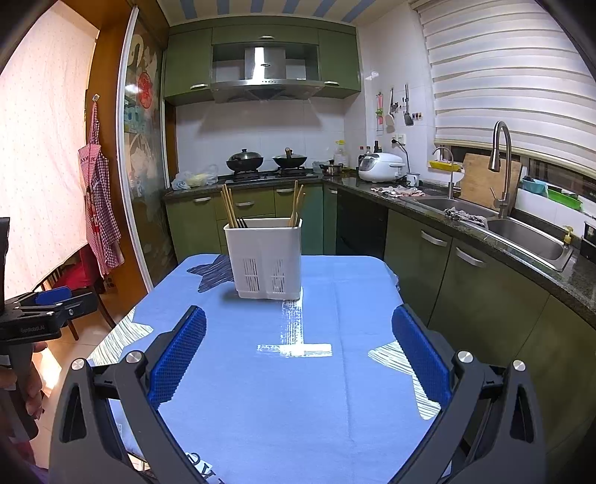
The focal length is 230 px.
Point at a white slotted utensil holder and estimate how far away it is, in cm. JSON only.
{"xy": [265, 257], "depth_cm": 42.7}
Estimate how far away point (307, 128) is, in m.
2.128
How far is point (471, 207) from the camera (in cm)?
88.2
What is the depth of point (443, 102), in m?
1.083
